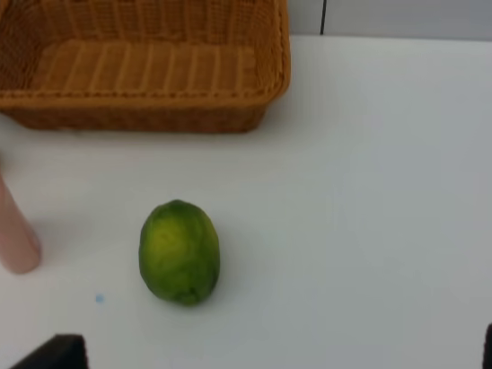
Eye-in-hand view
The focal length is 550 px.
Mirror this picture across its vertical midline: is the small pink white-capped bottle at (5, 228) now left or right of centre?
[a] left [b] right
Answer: [b]
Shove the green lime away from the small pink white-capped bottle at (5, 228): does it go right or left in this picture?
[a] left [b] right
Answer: [b]
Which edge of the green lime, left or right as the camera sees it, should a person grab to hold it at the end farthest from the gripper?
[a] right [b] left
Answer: [b]
